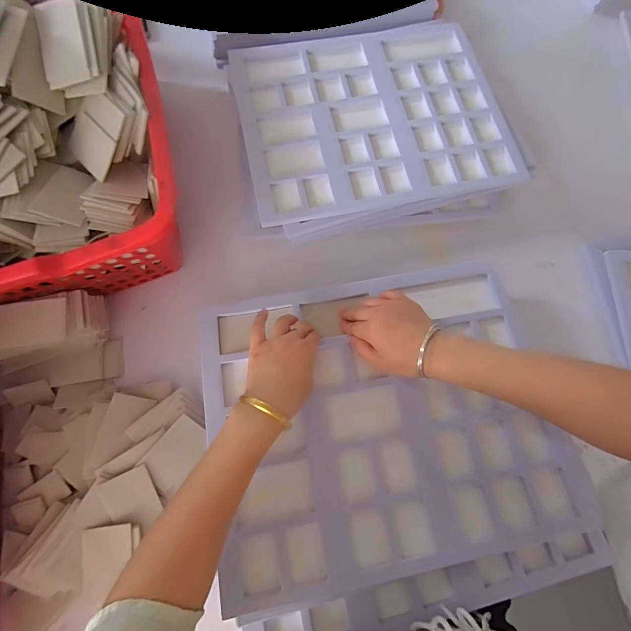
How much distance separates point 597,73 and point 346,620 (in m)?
1.133

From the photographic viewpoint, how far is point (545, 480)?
41.0 centimetres

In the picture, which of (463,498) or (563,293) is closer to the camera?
(463,498)

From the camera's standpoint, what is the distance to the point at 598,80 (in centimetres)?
77.5

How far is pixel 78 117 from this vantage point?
45.2 cm

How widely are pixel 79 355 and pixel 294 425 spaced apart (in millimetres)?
324

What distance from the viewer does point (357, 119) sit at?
1.864 ft

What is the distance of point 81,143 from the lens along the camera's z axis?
45.1 centimetres

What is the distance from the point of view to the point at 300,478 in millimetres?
400

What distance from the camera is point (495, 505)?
399 mm

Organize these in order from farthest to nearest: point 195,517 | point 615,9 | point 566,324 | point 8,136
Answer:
point 615,9 > point 566,324 > point 8,136 > point 195,517

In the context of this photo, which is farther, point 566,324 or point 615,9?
point 615,9

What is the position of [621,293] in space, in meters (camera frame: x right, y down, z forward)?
(0.469, -0.034, 0.529)

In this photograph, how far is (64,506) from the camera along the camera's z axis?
1.392 feet

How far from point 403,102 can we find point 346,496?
23.86 inches

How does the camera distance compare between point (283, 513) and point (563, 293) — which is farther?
point (563, 293)

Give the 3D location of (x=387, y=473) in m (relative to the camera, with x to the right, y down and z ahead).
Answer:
(0.084, 0.186, 0.406)

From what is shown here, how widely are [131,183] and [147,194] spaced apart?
2.8 centimetres

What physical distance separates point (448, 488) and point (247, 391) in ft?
0.856

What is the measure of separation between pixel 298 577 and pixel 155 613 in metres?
0.162

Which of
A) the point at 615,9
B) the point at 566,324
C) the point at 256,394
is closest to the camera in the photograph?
the point at 256,394

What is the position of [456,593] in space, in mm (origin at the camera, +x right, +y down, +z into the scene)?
(157, 311, 386)

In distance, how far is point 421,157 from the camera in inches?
21.30
